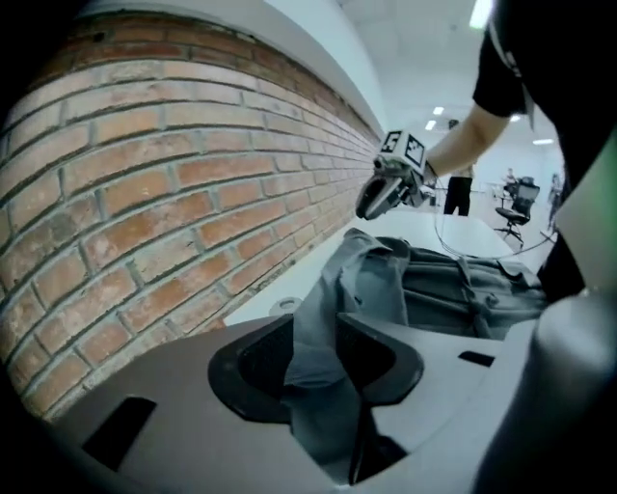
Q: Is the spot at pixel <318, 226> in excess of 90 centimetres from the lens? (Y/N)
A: N.
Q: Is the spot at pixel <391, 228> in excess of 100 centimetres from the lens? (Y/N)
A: N.
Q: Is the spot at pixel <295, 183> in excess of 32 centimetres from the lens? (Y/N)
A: Y.
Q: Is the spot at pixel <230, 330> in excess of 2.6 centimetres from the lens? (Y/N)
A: Y.
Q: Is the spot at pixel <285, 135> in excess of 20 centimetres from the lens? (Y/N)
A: Y.
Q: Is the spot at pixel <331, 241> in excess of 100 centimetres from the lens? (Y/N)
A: N.
